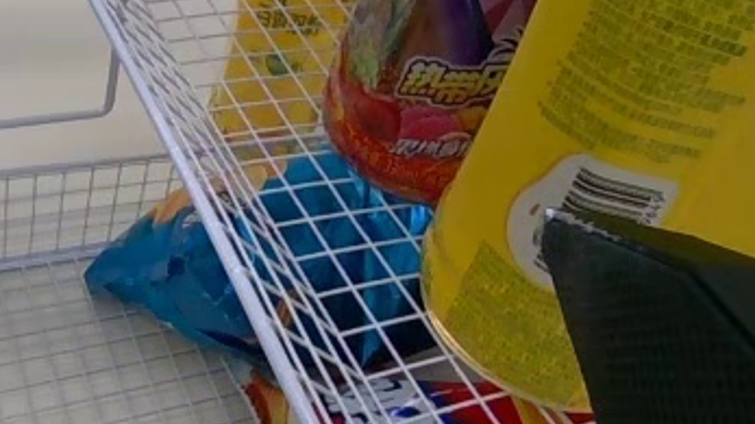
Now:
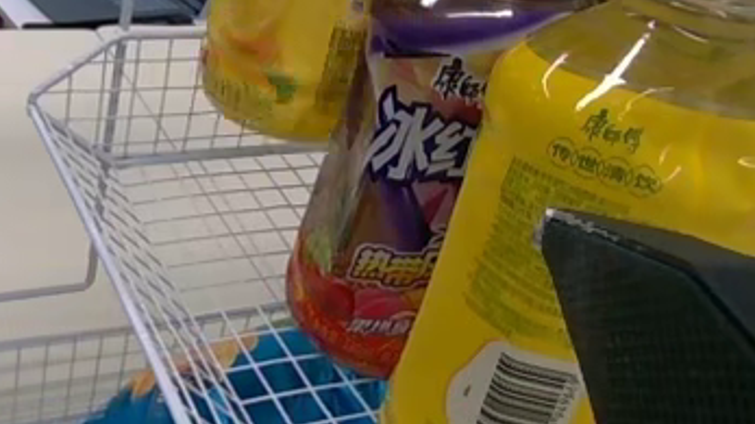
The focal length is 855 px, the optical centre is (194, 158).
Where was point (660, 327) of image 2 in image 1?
on the gripper
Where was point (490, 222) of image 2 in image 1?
[580, 19]
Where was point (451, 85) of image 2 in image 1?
out of view
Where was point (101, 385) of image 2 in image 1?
[119, 215]
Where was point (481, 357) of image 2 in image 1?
[556, 173]
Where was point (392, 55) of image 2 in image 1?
out of view
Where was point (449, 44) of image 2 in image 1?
out of view
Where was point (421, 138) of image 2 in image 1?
out of view
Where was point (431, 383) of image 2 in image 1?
[492, 202]
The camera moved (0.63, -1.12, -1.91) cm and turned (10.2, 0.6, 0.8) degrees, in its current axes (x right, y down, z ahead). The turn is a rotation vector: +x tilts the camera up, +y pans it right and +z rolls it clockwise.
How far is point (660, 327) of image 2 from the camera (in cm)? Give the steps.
Match in image 1: it moves with the camera, so can't triangulate
Depth ~ 7.9 cm
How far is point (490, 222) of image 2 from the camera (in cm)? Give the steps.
Match in image 1: (580, 19)
Lens distortion: small
With the camera's turn undone = (580, 19) rotated by (-10.2, -0.6, -0.8) degrees = (563, 167)
Disparity in x = 563 - 490 = 73 px
Pixels from centre = 563 - 194 = 369 px
Depth = (focal length * move right - pixels from centre * move ahead) / disparity = (855 * 0.63 - 369 * (-1.91)) / 73 = (538.65 - (-704.79)) / 73 = 1243.44 / 73 = 17.0 cm
